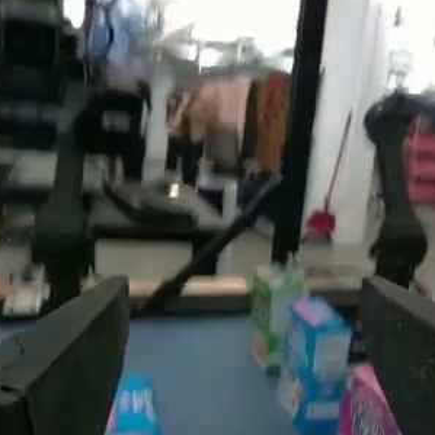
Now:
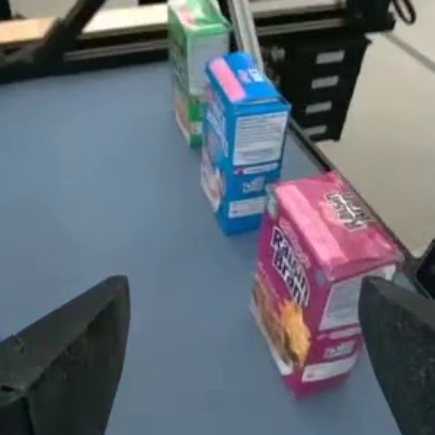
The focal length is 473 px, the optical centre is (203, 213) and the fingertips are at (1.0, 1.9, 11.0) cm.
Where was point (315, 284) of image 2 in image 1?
[388, 427]
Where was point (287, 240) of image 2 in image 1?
[363, 404]
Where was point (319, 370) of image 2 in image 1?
out of view
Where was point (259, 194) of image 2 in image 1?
[330, 399]
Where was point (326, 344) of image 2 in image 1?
out of view
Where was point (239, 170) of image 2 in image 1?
[316, 376]
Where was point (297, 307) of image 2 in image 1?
out of view
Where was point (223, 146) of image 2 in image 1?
[303, 359]
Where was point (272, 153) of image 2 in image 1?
[340, 365]
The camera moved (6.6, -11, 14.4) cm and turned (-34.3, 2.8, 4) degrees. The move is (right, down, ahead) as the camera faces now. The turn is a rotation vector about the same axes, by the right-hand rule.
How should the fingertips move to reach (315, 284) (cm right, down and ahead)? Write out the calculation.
Match in image 1: (388, 427)
Lens distortion: small
With the camera's turn undone = (388, 427) rotated by (34.3, -2.8, -4) degrees = (353, 118)
Shift in y = 118 − 284 = -166 px
Pixels from centre = 118 − 213 = -95 px
Depth = (focal length × move down − pixels from centre × move ahead) / shift = (473 × (-11) − (-95) × 14.4) / (-166) = (-5203 − (-1368)) / (-166) = -3835 / (-166) = 23.1 cm
Right of the camera = (x − centre x) × depth / focal length = (315 − 203) × 23.1 / 473 = 5.5 cm
Down from the camera = (y − centre y) × depth / focal length = (284 − 213) × 23.1 / 473 = 3.5 cm
From the fingertips = (right, down, depth) − fingertips = (5.5, 3.5, 23.1) − (1.0, 1.9, 11.0) = (4.5, 1.6, 12.1) cm
Would closing now pinch that exact spot? no
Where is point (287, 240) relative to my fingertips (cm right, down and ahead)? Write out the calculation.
Match in image 1: (363, 404)
Lens distortion: small
With the camera's turn undone = (363, 404) rotated by (34.3, -2.8, -4) degrees = (333, 99)
Shift in y = 99 − 240 = -141 px
Pixels from centre = 99 − 213 = -114 px
Depth = (focal length × move down − pixels from centre × move ahead) / shift = (473 × (-11) − (-114) × 14.4) / (-141) = (-5203 − (-1641.6)) / (-141) = -3561.4 / (-141) = 25.3 cm
Right of the camera = (x − centre x) × depth / focal length = (287 − 203) × 25.3 / 473 = 4.5 cm
Down from the camera = (y − centre y) × depth / focal length = (240 − 213) × 25.3 / 473 = 1.4 cm
From the fingertips = (right, down, depth) − fingertips = (4.5, 1.4, 25.3) − (1.0, 1.9, 11.0) = (3.5, -0.5, 14.3) cm
Would closing now pinch that exact spot? no
